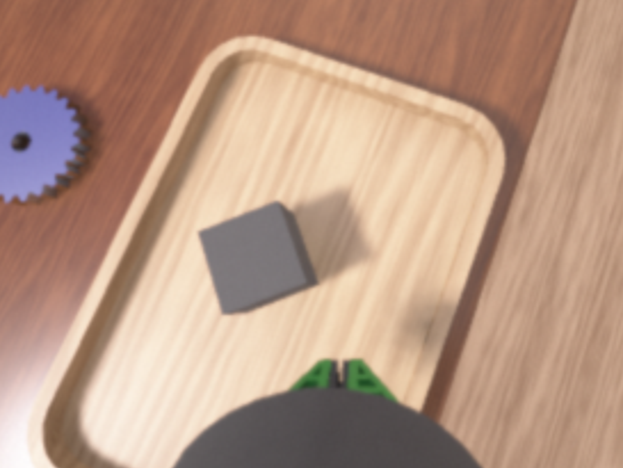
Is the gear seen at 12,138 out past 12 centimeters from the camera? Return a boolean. true
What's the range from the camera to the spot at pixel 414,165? 21.7 centimeters
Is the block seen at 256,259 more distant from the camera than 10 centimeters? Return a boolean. true
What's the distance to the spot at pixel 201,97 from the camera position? 22.4 centimeters
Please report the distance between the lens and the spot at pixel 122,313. 22.9 centimeters
